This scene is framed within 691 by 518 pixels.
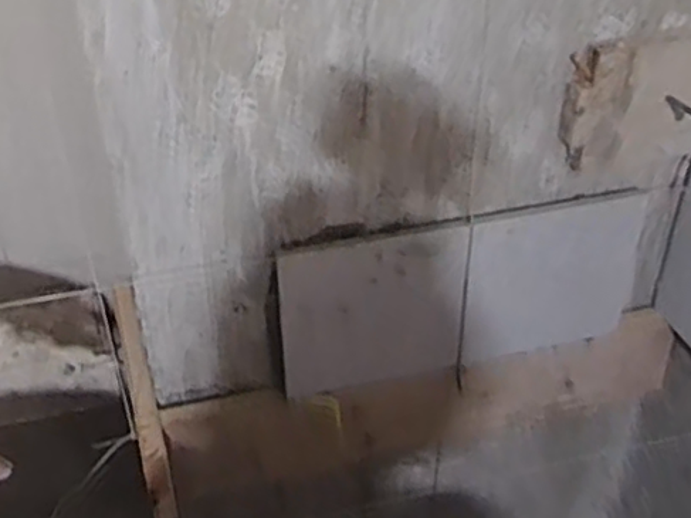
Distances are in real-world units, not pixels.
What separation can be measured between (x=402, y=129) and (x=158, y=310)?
0.23 meters

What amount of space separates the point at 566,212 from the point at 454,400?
203 millimetres

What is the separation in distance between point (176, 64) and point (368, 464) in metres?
0.44

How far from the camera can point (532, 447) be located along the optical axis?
848 millimetres

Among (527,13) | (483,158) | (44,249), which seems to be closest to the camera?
(527,13)

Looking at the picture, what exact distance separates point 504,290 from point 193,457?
0.30m

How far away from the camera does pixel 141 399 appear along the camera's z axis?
2.247ft

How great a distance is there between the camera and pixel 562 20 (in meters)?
0.57

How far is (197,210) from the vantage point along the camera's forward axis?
585 mm

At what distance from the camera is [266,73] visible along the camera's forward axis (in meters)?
0.53

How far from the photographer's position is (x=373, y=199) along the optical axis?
24.29 inches

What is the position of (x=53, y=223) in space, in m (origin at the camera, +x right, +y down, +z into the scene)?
(-0.270, -0.033, 0.747)

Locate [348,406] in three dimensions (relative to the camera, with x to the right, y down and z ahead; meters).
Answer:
(0.002, 0.125, 0.705)

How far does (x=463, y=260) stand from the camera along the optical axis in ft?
2.10

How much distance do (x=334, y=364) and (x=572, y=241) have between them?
211 mm

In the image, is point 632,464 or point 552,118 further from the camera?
point 632,464

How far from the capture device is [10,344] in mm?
807

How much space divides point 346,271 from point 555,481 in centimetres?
43.2

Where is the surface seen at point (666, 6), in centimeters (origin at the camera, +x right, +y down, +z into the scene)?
(22.8, -18.0, 59.0)

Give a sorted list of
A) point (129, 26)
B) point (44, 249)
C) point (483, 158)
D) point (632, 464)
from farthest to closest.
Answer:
point (632, 464), point (44, 249), point (483, 158), point (129, 26)

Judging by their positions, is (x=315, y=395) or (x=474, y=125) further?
(x=315, y=395)

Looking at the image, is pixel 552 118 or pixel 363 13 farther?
pixel 552 118

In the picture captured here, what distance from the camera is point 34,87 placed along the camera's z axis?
0.68m
